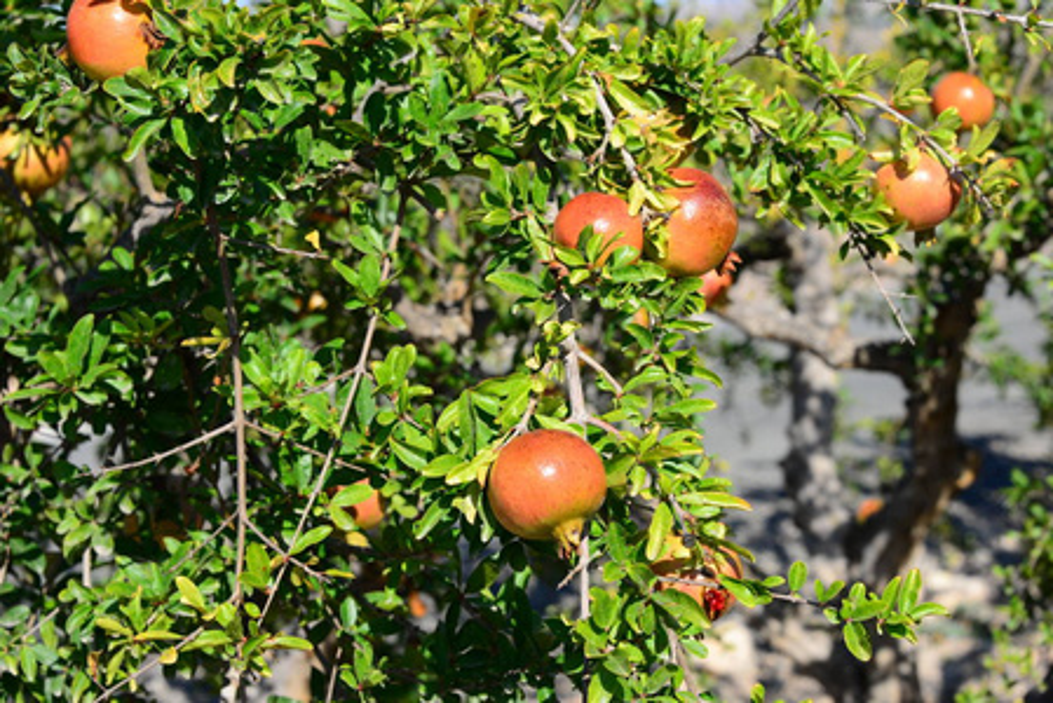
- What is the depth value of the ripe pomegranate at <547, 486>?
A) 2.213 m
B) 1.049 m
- B
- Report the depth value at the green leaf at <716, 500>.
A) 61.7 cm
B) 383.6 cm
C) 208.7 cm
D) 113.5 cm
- D
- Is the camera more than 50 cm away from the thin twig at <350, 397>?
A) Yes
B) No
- A
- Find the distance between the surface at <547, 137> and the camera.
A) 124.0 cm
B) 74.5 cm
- A
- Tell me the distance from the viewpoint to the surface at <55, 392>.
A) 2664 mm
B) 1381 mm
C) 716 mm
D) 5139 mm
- B
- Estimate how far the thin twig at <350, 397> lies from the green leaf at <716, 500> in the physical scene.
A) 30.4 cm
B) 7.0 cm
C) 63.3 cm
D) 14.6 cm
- A
